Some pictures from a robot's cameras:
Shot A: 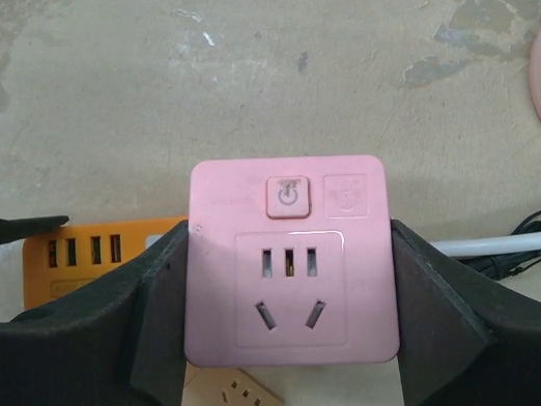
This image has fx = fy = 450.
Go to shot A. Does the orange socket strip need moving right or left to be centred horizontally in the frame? right
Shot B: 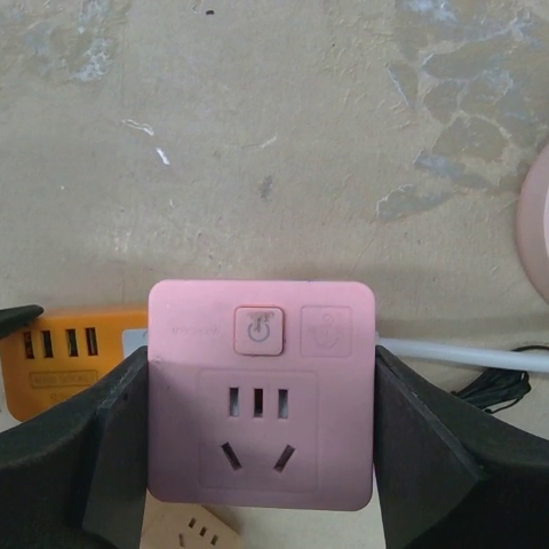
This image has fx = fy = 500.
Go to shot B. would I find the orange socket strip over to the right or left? left
